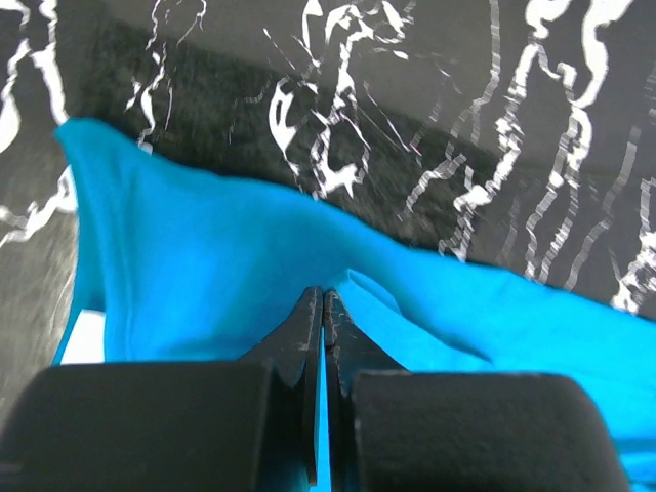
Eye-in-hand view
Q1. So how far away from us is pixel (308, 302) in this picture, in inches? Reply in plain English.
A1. The camera sees pixel (308, 302) at a depth of 5.0in.

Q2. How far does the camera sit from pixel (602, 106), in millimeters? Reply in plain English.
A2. In this image, the depth of pixel (602, 106) is roughly 235mm.

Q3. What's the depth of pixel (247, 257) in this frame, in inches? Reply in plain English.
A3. Pixel (247, 257) sits 7.3in from the camera.

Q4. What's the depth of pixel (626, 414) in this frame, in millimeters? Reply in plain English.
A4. The camera is separated from pixel (626, 414) by 309mm.

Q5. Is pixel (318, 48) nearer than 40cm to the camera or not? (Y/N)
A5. Y

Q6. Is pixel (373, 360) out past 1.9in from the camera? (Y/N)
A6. Y

